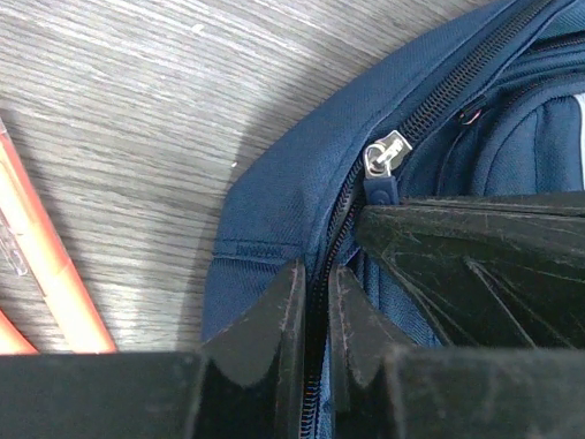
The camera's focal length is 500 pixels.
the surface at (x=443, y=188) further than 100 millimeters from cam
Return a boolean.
true
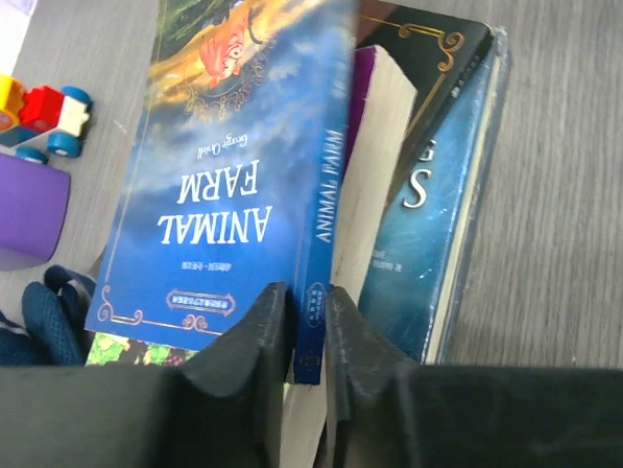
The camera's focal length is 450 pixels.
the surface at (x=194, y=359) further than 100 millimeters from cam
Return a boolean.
false
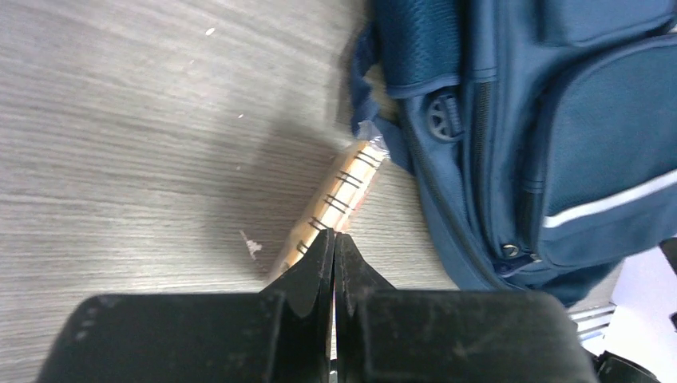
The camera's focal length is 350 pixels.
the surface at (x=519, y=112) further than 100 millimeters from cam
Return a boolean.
true
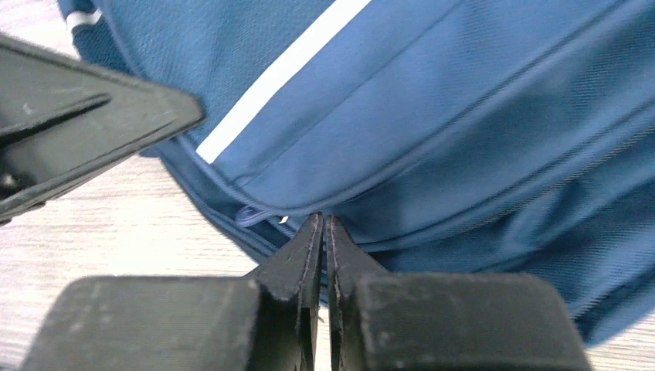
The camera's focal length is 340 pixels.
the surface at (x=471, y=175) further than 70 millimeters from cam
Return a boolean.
true
